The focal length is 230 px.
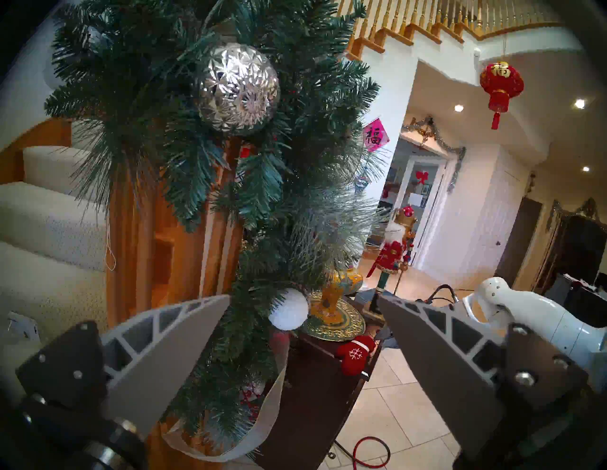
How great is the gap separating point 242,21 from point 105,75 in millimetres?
131

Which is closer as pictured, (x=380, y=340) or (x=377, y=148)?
(x=380, y=340)

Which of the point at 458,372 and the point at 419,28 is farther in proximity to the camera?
the point at 419,28

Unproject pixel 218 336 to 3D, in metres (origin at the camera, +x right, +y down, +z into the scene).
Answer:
(-0.118, 0.141, 0.311)

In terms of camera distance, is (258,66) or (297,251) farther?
(297,251)

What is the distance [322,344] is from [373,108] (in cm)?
187.1

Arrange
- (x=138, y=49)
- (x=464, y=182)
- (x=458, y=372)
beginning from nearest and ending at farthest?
(x=458, y=372)
(x=138, y=49)
(x=464, y=182)

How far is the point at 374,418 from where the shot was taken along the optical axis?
1.08 m

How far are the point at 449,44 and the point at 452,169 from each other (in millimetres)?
2292

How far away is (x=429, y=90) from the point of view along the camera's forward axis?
2336mm

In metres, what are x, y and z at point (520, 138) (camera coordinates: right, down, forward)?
(2.967, -1.326, 2.545)

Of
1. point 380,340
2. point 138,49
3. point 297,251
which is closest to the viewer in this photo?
point 138,49

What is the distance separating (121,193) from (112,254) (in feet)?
0.36

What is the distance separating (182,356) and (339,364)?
53.1 cm

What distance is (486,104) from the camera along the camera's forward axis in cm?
216.9

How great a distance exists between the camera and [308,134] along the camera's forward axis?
0.25m

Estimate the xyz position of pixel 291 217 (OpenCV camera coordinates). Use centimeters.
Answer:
(-1.4, -2.3, 28.6)

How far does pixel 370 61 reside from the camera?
166.9 centimetres

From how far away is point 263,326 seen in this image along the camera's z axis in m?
0.41

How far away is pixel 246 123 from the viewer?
7.29 inches

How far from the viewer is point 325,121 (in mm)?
234

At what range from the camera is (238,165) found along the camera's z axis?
0.24 meters

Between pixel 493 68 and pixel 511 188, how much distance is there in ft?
8.75
